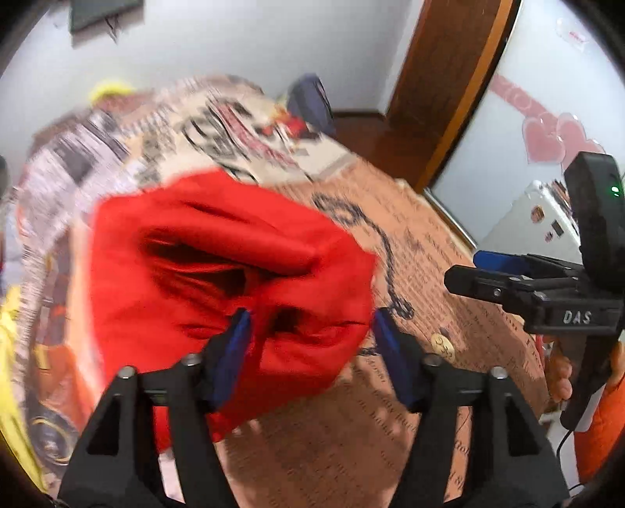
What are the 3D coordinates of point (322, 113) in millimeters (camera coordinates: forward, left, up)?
(1317, -65, 872)

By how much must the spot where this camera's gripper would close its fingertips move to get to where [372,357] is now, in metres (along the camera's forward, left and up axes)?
(0.076, -0.057, -0.064)

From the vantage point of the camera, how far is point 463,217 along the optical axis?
3.379 ft

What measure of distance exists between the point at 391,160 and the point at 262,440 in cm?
167.8

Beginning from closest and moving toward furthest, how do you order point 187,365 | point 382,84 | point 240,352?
point 187,365
point 240,352
point 382,84

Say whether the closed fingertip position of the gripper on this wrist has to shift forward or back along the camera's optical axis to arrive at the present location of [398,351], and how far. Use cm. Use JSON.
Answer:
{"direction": "back", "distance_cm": 4.4}

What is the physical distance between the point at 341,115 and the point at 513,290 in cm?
203.1

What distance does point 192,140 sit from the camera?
390 mm

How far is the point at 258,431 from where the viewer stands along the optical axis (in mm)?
143

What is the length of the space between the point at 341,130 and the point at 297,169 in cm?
144.0

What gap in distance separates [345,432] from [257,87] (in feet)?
2.969

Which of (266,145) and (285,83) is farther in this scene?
(285,83)

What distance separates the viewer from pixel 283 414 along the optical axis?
0.155 metres

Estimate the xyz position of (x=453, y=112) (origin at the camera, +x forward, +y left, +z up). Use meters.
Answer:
(1.283, -1.026, 1.012)

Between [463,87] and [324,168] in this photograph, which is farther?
[463,87]

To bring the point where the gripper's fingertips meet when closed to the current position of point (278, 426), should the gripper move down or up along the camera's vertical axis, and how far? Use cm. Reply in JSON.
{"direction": "down", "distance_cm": 10.0}

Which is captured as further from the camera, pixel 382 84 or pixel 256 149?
pixel 382 84

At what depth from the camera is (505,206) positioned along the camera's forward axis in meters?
0.802

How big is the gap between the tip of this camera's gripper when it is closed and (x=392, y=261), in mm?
209

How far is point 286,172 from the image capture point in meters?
0.383

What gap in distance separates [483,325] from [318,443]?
253 millimetres

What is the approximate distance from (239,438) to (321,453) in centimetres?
6.4

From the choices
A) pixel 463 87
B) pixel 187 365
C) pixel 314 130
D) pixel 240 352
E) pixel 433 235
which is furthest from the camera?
pixel 463 87

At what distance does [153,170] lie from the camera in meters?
0.293

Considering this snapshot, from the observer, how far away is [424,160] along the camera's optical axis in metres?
1.613

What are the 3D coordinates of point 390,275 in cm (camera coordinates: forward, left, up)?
(29.6, -10.1, -2.9)

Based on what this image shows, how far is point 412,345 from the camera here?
89 millimetres
